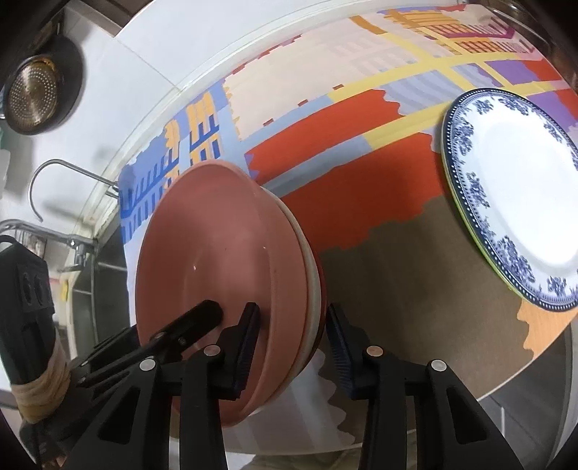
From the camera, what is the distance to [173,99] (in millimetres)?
316

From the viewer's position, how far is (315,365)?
159 millimetres

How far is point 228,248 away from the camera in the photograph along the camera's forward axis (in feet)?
0.47

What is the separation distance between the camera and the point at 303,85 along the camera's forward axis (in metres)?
0.23

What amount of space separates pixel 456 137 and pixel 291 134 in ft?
0.55

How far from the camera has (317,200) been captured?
190mm

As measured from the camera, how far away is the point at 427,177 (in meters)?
0.15

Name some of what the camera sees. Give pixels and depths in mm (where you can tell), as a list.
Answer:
- pink bowl (224, 253): 145 mm
- sink (101, 282)
- blue-and-white plate (520, 195)
- colander (34, 90)
- curved faucet (77, 168)

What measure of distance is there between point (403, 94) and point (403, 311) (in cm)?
21.9

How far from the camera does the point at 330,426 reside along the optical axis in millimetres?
140

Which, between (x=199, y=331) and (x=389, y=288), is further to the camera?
(x=389, y=288)

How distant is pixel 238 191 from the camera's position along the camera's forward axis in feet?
0.39

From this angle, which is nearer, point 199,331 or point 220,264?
point 199,331

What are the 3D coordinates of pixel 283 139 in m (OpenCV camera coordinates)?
(-0.010, -0.120, 0.223)

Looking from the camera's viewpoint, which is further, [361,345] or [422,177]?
[422,177]

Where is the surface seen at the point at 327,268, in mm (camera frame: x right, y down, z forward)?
(28, 15, 174)

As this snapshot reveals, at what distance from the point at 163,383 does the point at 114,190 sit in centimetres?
46.1

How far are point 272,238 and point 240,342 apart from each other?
0.04 metres
